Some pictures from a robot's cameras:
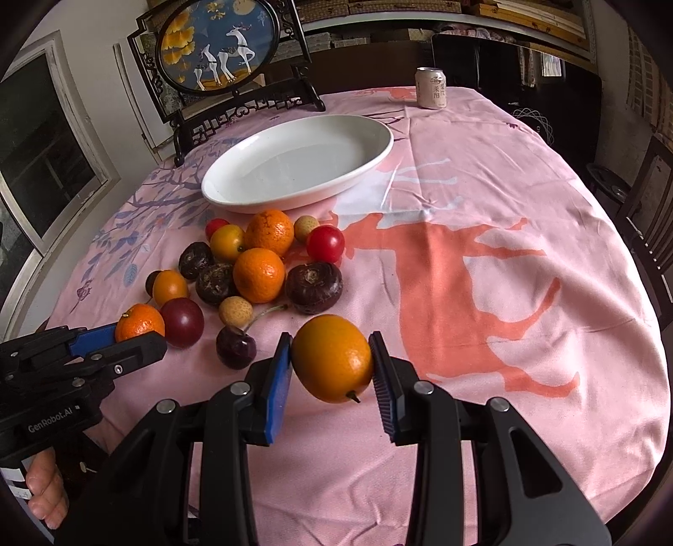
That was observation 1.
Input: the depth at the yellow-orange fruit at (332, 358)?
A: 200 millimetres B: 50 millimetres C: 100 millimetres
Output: C
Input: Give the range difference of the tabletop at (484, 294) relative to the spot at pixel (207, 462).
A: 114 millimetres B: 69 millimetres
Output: A
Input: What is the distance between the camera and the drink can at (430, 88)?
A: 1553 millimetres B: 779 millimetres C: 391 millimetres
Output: C
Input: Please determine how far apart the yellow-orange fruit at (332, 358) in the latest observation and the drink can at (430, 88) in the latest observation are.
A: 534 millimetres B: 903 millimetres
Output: A
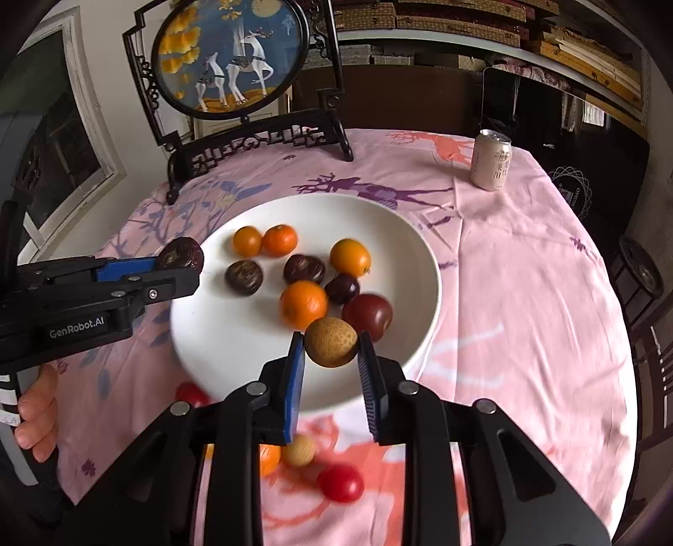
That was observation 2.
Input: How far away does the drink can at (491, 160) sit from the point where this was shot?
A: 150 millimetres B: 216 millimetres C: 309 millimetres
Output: C
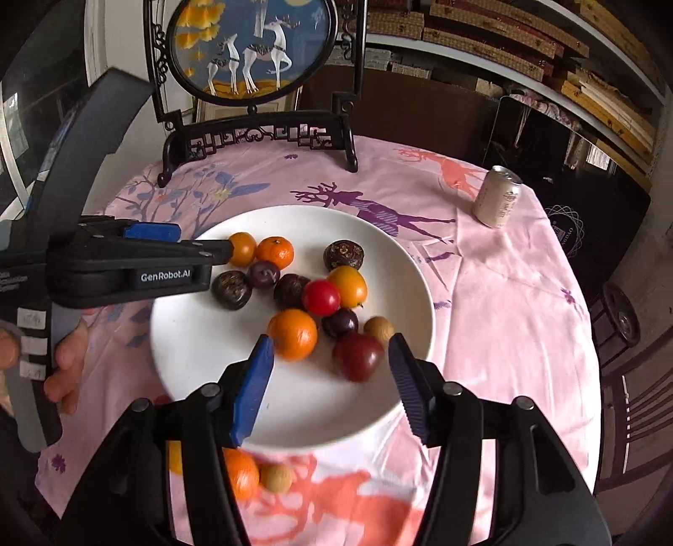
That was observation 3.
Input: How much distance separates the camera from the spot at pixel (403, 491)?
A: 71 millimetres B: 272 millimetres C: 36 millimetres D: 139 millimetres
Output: D
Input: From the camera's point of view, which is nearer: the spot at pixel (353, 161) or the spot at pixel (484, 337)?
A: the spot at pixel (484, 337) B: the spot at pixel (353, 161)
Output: A
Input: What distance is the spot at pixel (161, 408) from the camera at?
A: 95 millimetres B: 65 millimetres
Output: B
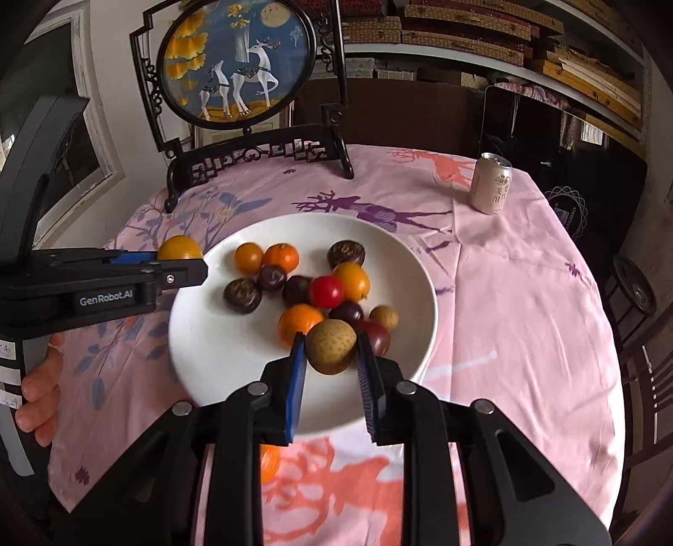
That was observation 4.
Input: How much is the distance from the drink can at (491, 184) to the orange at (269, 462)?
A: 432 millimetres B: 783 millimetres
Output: A
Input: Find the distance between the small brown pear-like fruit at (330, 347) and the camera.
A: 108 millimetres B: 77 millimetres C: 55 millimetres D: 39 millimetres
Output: A
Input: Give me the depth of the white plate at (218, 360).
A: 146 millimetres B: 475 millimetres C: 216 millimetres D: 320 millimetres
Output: C
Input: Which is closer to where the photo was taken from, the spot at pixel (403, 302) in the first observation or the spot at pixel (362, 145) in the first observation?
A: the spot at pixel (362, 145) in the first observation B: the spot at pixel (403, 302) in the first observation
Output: B
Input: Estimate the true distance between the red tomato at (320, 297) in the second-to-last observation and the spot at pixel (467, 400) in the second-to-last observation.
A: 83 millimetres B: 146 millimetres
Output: B
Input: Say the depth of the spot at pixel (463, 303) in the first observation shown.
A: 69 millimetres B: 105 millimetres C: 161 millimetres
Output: C
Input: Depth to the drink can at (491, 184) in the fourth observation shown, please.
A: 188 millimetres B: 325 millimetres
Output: B
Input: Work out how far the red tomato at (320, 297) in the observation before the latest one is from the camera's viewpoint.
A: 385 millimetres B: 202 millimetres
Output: B
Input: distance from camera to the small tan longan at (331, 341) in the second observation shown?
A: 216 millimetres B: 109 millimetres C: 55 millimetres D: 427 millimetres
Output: B
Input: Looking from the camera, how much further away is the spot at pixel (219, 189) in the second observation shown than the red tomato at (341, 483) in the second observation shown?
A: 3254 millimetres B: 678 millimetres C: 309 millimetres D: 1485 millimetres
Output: C
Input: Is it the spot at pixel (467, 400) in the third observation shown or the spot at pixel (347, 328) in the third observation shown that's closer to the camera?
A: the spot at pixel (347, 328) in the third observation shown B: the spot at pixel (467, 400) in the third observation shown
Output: B
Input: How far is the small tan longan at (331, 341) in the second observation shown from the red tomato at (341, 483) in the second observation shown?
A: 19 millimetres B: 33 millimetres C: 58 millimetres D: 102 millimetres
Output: D
